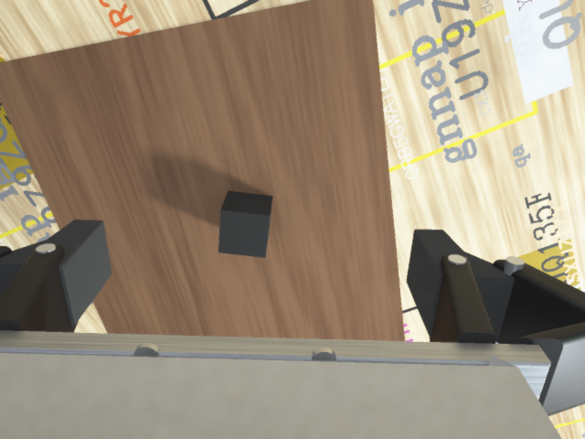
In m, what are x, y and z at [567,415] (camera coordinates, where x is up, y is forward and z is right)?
(-0.162, 0.376, 0.226)

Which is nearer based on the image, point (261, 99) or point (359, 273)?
point (261, 99)

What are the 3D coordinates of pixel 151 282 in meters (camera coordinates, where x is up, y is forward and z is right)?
(-0.045, 0.325, -0.101)

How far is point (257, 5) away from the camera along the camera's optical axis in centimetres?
24.4

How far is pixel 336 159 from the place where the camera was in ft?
0.923

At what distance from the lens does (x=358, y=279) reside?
1.050ft

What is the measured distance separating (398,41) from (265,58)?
0.074 meters

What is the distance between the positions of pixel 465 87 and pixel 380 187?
7.5 centimetres

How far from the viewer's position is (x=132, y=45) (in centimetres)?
25.4

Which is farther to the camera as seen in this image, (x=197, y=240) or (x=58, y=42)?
(x=197, y=240)

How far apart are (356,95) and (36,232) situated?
23.1cm

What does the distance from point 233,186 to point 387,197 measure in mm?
98

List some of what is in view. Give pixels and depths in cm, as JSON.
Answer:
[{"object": "block", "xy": [245, 224], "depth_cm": 27.0}]

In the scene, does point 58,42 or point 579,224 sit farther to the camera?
point 579,224

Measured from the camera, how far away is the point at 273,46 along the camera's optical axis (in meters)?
0.253

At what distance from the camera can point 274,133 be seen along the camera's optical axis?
0.275 m

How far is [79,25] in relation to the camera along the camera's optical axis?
0.250m

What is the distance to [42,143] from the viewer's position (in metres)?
0.280
